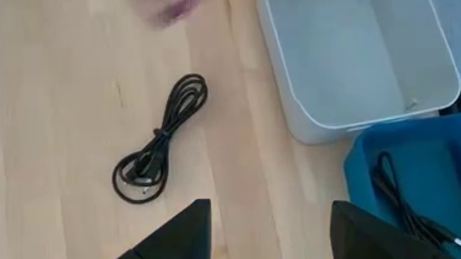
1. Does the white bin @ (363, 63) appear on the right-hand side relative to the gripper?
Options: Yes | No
Yes
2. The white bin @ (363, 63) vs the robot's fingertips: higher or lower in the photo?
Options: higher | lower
higher
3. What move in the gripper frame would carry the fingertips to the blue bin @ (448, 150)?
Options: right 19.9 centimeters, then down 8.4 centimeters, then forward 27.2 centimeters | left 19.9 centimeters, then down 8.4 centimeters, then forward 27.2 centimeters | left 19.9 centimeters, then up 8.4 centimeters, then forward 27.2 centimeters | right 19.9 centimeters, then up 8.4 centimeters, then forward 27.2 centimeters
right 19.9 centimeters, then down 8.4 centimeters, then forward 27.2 centimeters
